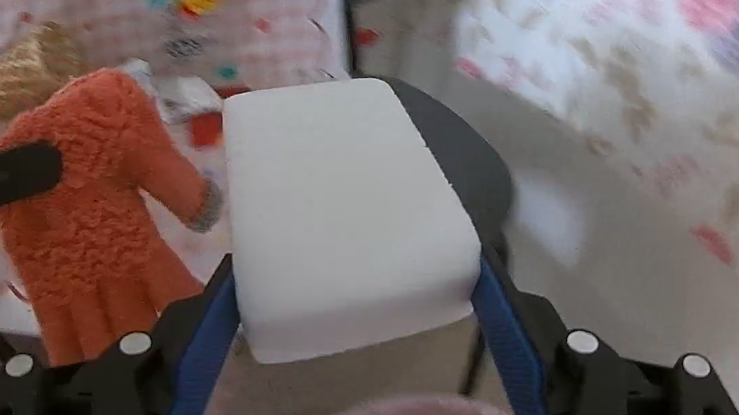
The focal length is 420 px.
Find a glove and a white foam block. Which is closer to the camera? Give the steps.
Glove: pixel (88, 252), depth: about 13.8 cm
White foam block: pixel (355, 246), depth: about 11.0 cm
Comparison: 11.0 < 13.8
Closer: white foam block
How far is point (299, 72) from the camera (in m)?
0.561
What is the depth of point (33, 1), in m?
0.403
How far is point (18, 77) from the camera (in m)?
0.375
